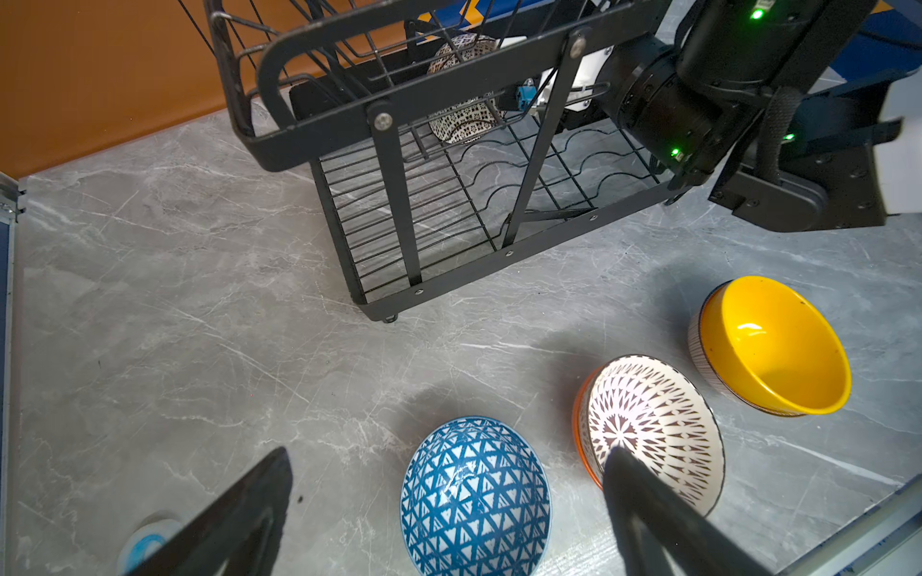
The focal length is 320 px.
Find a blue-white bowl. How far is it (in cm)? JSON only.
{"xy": [474, 498], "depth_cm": 28.7}
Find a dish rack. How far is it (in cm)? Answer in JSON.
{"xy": [449, 279], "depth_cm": 31.2}
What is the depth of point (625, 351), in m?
0.341
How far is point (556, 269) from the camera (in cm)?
37.2
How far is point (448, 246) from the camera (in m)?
0.381
